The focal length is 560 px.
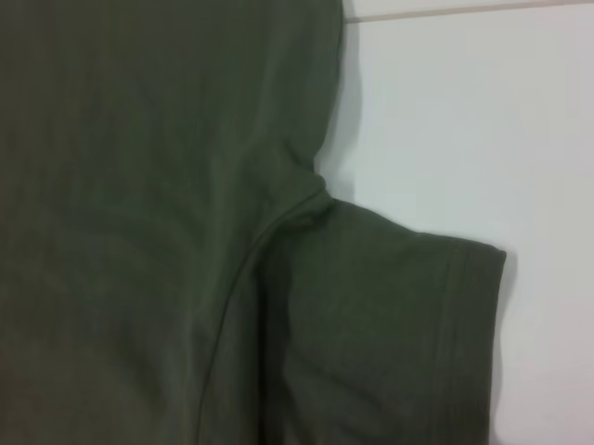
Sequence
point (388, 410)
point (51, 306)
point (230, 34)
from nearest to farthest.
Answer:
point (388, 410) → point (51, 306) → point (230, 34)

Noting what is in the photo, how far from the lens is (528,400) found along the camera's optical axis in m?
0.204

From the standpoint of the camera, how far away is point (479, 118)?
255 mm

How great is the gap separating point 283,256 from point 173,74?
0.122m

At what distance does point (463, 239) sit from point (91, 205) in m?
0.169

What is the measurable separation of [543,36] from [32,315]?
26.5 centimetres

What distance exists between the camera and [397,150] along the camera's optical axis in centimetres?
25.4

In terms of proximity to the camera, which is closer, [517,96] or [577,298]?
[577,298]

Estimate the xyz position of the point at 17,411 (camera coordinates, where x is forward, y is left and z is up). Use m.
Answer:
(0.224, 0.113, -0.074)

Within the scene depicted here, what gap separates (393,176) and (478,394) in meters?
0.096

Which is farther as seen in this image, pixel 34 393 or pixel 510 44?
pixel 510 44

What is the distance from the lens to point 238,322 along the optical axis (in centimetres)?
22.4

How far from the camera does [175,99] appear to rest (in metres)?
0.287

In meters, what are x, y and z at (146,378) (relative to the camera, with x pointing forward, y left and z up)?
(0.222, 0.061, -0.061)

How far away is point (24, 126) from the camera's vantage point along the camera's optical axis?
0.294 meters

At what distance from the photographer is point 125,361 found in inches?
8.85

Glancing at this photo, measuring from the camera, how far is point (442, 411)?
20.3 cm

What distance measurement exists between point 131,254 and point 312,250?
80 millimetres

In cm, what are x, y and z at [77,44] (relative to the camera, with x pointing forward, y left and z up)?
(31.7, 12.6, 10.0)

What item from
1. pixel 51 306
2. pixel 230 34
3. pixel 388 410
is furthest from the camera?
pixel 230 34

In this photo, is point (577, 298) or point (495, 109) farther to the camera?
point (495, 109)

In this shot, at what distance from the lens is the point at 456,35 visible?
0.279 m

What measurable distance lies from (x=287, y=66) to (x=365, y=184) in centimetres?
8.0
